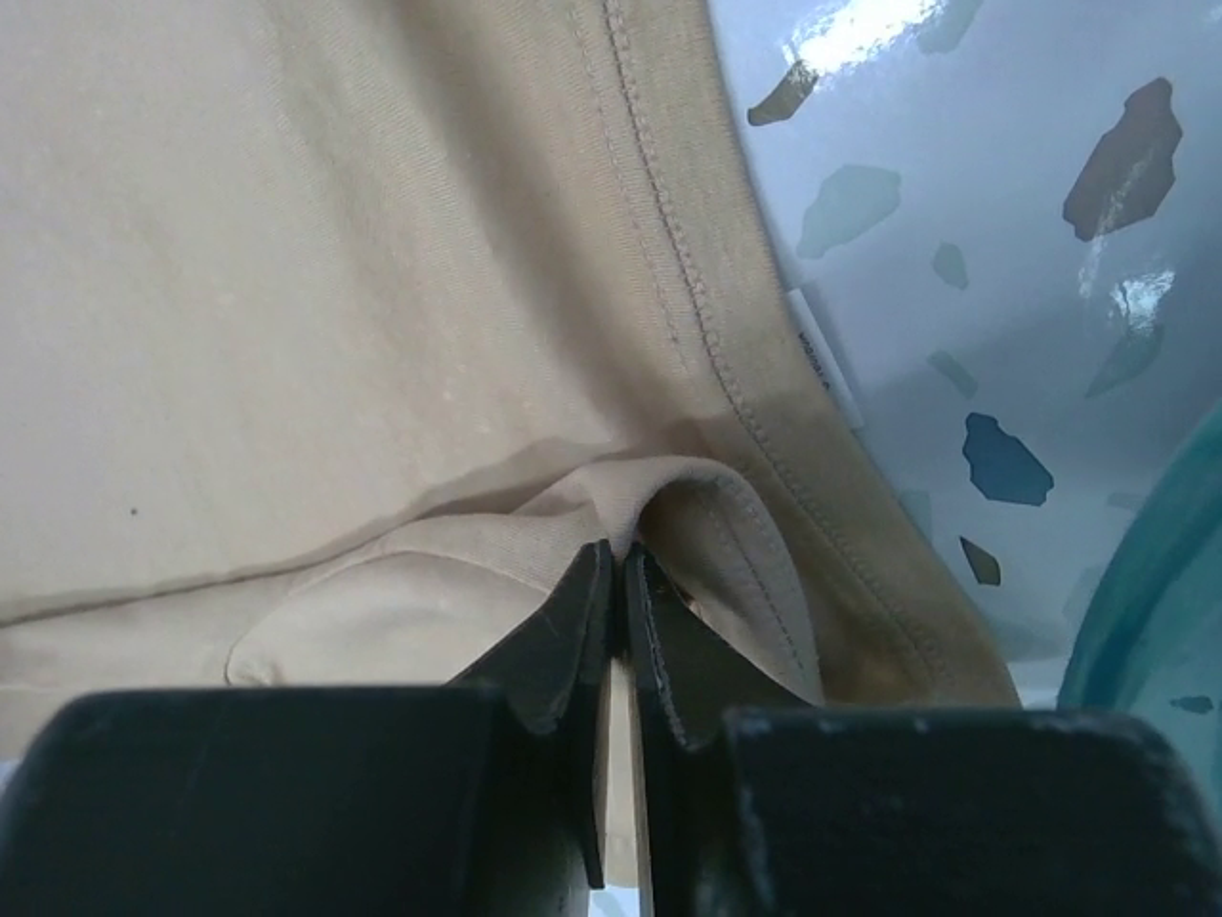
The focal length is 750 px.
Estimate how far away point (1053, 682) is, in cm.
15.9
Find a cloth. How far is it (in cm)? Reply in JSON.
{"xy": [392, 291], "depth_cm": 18.4}
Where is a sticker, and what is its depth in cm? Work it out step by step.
Pixel: (812, 339)
Opposite edges: (789, 291), (856, 428)
Apparent span = sqrt((856 - 789)^2 + (428 - 291)^2) = 153 px
Actual span ≈ 3.0 cm
Distance = focal length * actual span / apparent span = 750 * 3.0 / 153 = 14.7 cm
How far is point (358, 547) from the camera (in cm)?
22.8
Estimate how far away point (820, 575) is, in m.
0.167
